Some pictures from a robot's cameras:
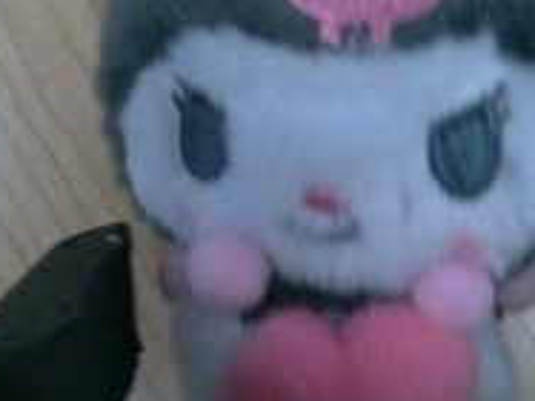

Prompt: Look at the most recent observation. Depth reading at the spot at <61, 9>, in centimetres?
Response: Approximately 11.9cm.

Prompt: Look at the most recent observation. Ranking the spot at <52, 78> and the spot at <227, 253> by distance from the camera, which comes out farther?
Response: The spot at <52, 78>.

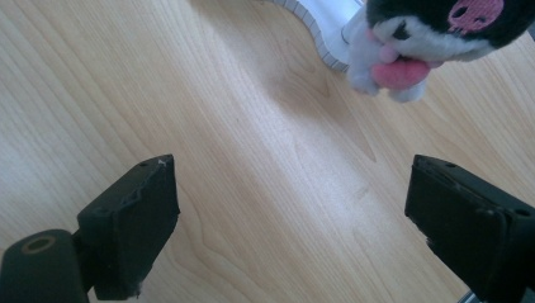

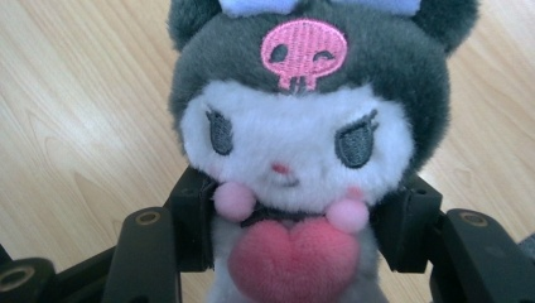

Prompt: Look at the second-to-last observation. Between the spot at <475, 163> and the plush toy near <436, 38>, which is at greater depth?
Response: The spot at <475, 163>.

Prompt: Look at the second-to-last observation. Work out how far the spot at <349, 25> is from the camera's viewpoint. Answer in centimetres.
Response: Approximately 22.4cm.

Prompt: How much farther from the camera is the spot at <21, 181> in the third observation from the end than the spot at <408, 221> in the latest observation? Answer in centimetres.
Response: 4.8cm.

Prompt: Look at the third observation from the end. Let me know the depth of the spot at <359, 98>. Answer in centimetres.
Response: Approximately 7.1cm.

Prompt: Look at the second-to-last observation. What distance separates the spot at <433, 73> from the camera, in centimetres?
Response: Approximately 26.1cm.

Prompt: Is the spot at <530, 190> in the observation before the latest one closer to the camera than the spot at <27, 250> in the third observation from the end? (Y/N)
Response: N.

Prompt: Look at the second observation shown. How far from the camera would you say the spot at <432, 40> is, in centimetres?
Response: Approximately 13.1cm.

